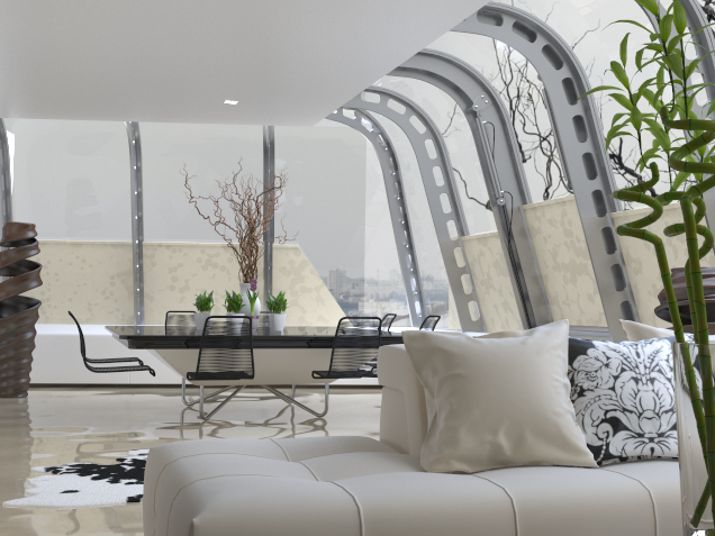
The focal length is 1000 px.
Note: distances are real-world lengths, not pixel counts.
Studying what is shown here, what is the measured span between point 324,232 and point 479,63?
13.4ft

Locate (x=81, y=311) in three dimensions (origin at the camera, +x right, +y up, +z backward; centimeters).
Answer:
(-332, -53, -1228)

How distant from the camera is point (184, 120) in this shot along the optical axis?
1051 cm

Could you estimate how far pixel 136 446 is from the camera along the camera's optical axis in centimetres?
709

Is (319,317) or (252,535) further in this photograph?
(319,317)

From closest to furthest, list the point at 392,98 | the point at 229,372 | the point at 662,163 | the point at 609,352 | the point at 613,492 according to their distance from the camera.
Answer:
the point at 613,492 < the point at 609,352 < the point at 662,163 < the point at 229,372 < the point at 392,98

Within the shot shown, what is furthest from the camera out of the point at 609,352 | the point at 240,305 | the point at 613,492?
the point at 240,305

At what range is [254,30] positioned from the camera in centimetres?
696

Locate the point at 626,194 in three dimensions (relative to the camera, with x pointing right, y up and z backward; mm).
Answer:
(555, 151, -2025)

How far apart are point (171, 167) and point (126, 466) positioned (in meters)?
6.32

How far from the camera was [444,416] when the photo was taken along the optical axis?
3.30 m

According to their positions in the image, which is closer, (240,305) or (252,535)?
(252,535)

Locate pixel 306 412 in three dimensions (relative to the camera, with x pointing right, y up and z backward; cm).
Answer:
(-47, -134, -930)

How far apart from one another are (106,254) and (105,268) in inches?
6.6

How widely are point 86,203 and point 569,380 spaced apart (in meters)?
9.48

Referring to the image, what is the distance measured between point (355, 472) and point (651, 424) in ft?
3.32

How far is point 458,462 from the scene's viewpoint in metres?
3.23

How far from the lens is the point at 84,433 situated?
25.6ft

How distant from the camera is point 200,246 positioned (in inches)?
477

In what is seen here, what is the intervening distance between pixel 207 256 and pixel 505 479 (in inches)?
371

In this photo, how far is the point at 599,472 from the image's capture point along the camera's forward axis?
3154 mm

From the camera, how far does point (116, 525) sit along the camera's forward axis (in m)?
4.61

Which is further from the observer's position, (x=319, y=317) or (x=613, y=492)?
(x=319, y=317)
